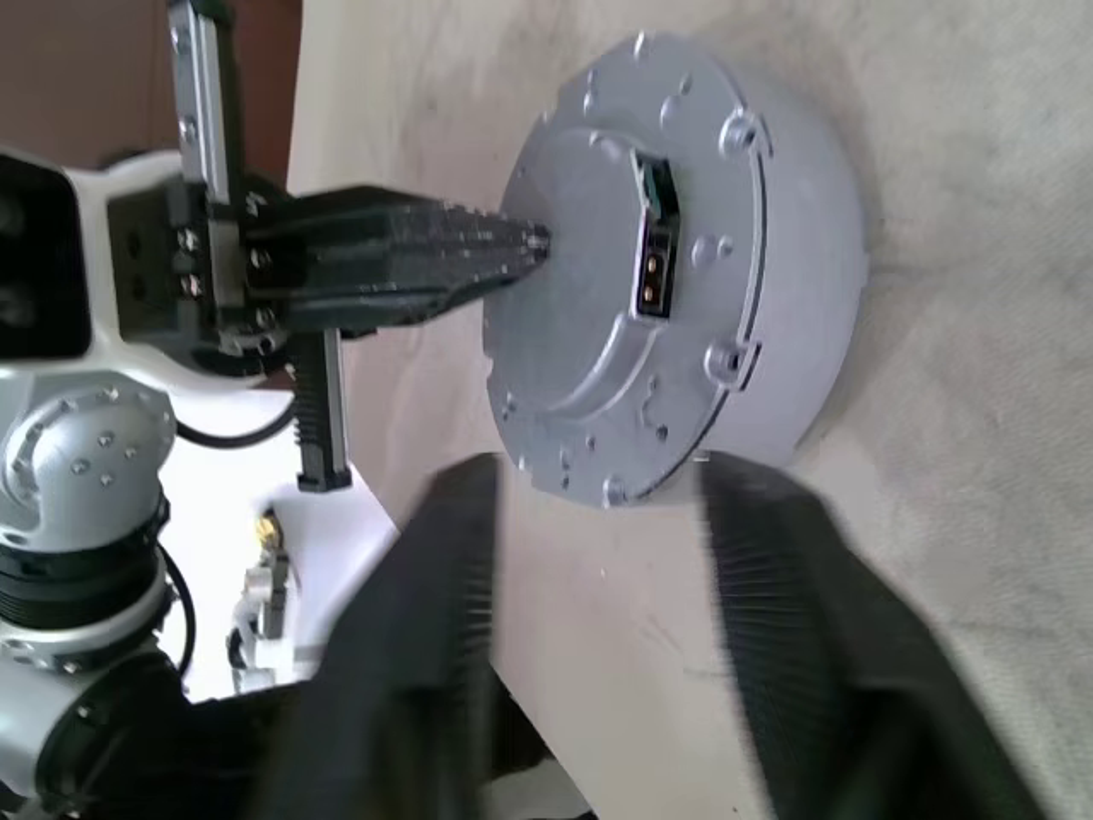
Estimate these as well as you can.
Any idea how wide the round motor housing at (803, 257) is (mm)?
I'd estimate 60 millimetres.
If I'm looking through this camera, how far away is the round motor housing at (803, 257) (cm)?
Roughly 10.8 centimetres from the viewpoint.
